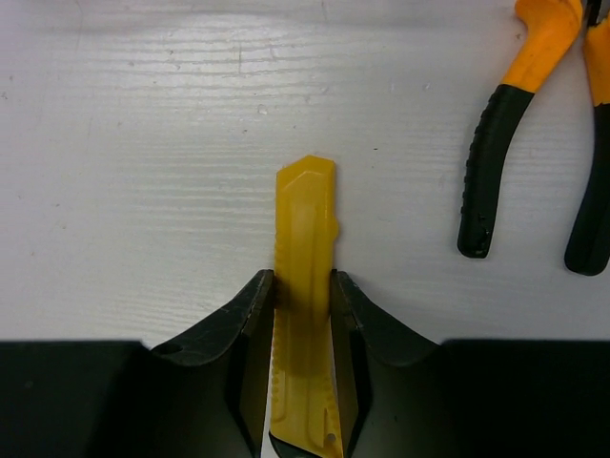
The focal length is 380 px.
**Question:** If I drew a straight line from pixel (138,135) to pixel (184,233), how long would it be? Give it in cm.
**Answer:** 4.4 cm

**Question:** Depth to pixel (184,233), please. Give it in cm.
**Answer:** 15.5 cm

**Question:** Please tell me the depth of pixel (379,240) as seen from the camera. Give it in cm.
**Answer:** 14.6 cm

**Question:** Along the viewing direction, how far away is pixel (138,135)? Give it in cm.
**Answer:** 15.2 cm

